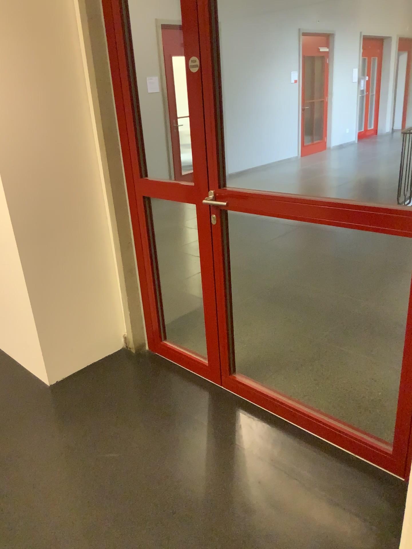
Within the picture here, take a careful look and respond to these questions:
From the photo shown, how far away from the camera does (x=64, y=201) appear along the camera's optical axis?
2422mm

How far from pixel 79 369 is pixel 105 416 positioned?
0.49m

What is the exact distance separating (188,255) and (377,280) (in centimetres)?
155

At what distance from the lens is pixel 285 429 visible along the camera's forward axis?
211 centimetres

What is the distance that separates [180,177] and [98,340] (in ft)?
3.65

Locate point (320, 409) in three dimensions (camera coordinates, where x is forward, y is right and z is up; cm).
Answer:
(222, 56, -69)

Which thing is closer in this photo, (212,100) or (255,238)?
(212,100)

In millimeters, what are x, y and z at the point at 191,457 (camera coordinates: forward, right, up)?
(2008, -62, -831)

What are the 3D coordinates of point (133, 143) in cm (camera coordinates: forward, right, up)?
(241, -38, 66)

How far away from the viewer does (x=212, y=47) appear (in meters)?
1.84

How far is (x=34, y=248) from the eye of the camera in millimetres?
2344

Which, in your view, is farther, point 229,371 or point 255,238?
point 255,238

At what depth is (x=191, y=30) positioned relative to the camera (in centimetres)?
186

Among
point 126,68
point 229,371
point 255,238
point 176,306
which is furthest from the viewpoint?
point 255,238

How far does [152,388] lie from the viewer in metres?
2.51

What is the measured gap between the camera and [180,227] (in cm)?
314

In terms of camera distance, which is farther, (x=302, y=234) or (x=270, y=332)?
(x=302, y=234)

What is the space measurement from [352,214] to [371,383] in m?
1.18

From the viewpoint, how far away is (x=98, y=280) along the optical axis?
2705 mm

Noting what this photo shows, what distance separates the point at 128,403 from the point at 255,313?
1.21 metres

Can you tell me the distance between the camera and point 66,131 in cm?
236

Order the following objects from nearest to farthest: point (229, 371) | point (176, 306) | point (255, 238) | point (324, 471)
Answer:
point (324, 471) → point (229, 371) → point (176, 306) → point (255, 238)

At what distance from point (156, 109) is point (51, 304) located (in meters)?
1.29
